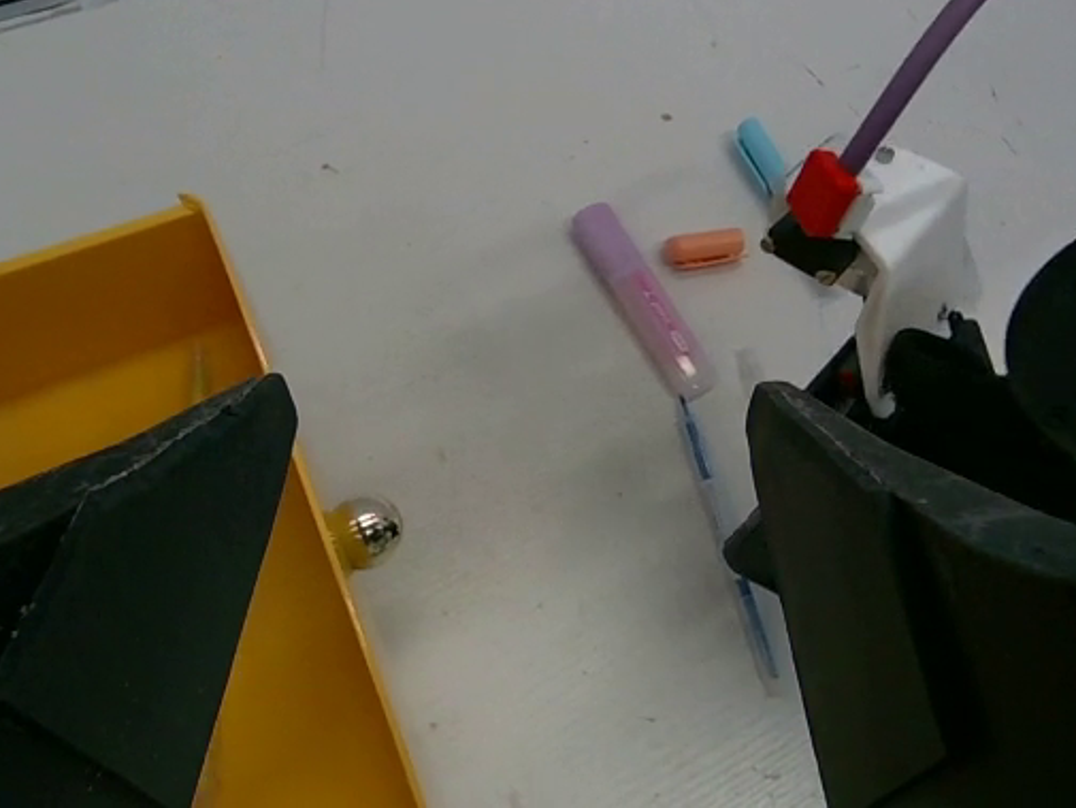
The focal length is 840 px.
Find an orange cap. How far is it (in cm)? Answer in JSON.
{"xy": [687, 252], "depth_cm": 45.6}
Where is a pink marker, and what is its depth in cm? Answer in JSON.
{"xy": [601, 241], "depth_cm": 45.5}
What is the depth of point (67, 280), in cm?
25.6
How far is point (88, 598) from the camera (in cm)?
8.6
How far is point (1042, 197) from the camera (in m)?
0.526
